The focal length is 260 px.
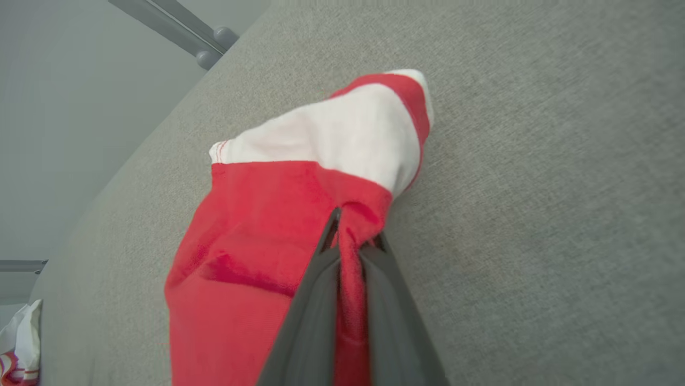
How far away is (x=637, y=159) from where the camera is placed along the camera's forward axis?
0.369ft

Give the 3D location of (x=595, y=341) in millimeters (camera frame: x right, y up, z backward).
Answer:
(109, -64, -107)

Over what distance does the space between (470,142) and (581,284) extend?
84 mm

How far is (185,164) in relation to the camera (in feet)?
0.86

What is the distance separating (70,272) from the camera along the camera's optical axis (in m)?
0.36

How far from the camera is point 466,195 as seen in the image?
0.466ft

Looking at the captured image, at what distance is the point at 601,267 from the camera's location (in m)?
0.11

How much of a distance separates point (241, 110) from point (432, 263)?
204 mm

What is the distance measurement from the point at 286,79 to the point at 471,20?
0.14m

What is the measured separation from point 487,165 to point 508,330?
0.266ft

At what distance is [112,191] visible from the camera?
347 millimetres

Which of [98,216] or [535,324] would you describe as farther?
[98,216]

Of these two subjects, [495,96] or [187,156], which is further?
[187,156]

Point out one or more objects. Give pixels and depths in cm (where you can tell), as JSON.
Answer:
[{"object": "garment", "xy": [257, 241]}, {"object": "counter", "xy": [534, 160], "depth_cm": 13.1}]

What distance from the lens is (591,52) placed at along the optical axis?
0.13 meters

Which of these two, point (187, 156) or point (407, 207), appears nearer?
point (407, 207)

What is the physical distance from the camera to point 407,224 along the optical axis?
0.15 m

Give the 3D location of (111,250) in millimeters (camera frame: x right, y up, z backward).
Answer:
(-279, -71, -311)
